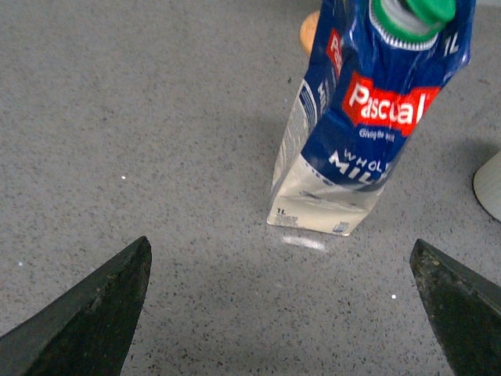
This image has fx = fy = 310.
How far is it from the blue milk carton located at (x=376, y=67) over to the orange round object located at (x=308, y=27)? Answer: 333 mm.
